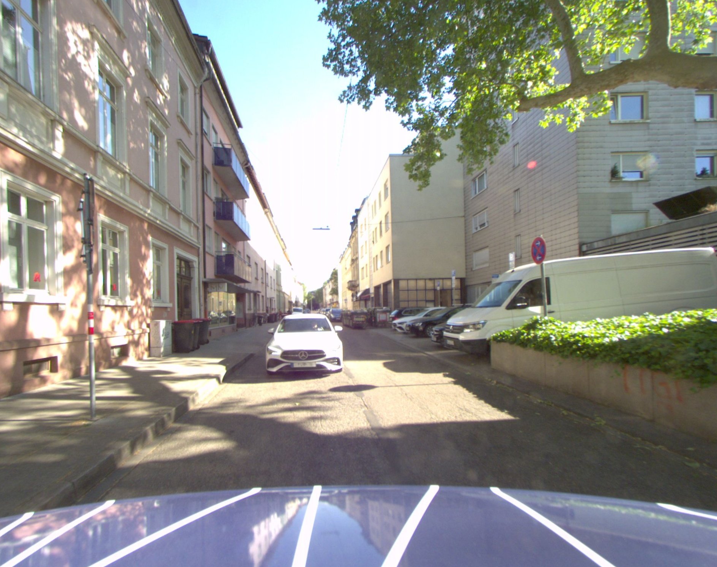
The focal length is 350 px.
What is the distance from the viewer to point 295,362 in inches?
285

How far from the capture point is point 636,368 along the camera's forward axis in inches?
194

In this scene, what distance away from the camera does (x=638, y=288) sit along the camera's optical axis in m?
9.59

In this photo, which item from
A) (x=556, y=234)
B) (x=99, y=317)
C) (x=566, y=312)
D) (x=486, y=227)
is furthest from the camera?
(x=486, y=227)

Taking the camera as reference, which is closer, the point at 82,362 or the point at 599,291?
the point at 82,362

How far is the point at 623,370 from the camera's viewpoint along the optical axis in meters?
5.08

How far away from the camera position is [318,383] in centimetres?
758

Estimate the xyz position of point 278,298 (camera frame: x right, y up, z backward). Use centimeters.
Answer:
(-1177, -219, -4897)

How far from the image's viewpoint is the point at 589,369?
5590 millimetres

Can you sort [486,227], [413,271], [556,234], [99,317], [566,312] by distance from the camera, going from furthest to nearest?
1. [413,271]
2. [486,227]
3. [556,234]
4. [566,312]
5. [99,317]

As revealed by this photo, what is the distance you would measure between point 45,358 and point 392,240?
2533 cm

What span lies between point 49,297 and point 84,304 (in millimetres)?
922

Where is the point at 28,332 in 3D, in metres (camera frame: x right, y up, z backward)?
(-5.73, -0.83, -5.29)

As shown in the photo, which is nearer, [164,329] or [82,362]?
[82,362]

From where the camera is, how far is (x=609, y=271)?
31.5ft

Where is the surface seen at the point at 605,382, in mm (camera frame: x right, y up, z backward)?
(3522, -1460, -5356)

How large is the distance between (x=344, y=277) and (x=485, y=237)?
163 feet

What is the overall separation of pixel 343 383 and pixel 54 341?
19.1ft

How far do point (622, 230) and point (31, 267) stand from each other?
72.7ft

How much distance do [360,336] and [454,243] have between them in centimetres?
1372

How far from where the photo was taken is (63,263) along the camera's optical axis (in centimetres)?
628

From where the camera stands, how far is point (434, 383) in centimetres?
772

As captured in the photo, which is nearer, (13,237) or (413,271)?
(13,237)
